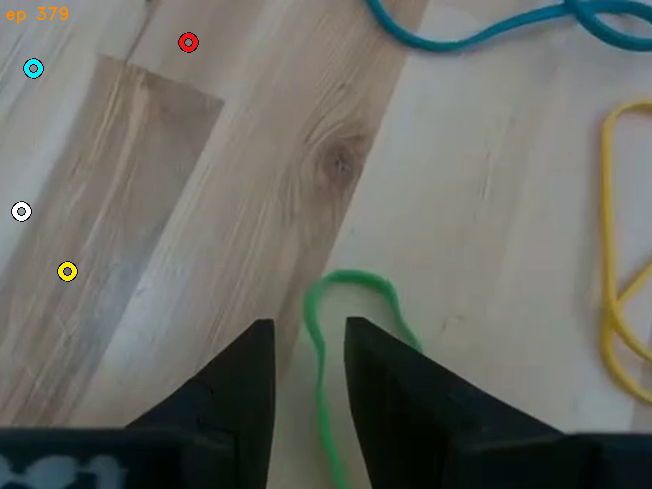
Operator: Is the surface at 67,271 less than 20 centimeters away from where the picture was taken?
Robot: yes
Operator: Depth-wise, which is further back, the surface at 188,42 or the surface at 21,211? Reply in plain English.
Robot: The surface at 188,42 is further.
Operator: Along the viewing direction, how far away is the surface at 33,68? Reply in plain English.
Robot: Roughly 13.1 centimeters.
